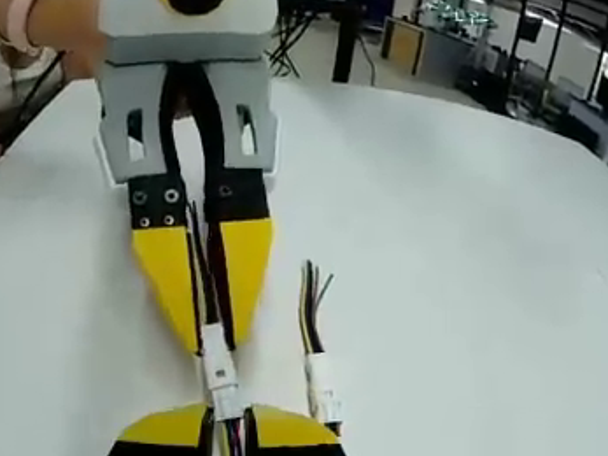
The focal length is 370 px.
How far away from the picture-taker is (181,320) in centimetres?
12.7

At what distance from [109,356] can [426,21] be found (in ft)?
19.347

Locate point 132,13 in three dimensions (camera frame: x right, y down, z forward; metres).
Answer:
(-0.063, -0.088, 0.118)

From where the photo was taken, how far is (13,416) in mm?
106

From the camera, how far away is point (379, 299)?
21.2 centimetres

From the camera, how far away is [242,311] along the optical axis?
13.6 cm

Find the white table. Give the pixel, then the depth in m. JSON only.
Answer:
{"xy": [489, 311], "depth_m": 0.222}

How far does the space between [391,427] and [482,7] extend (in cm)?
644.6

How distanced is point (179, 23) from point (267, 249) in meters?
0.100

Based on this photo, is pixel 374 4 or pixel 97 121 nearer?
pixel 97 121

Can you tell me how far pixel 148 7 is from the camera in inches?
4.65

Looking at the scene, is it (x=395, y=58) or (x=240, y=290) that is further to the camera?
(x=395, y=58)

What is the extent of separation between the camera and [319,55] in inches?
146.70

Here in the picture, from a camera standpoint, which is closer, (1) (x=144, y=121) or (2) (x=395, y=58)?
(1) (x=144, y=121)

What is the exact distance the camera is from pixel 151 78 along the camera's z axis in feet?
0.489

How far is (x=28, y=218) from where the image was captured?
0.670 ft

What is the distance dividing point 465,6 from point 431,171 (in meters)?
6.366

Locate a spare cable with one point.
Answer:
[316,363]

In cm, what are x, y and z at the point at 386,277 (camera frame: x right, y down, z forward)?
(5.3, 3.1, 22.9)
